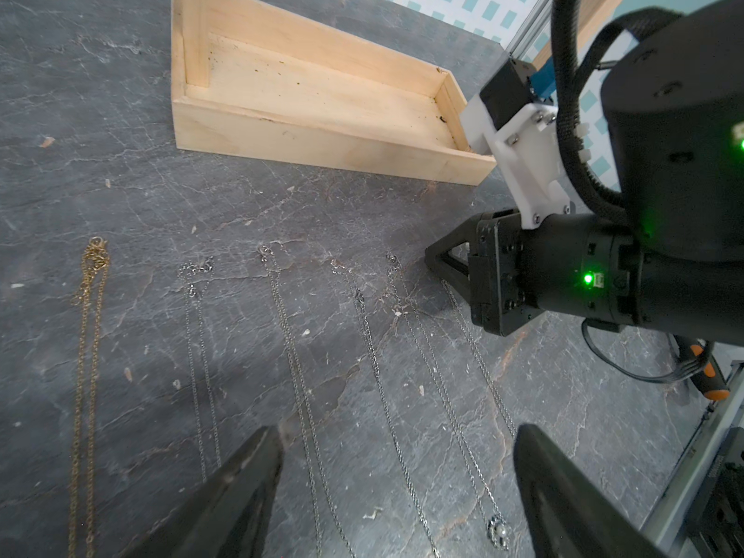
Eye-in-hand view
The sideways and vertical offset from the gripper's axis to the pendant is 6.8 cm to the right and 13.9 cm down.
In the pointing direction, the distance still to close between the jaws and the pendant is 4.6 cm.
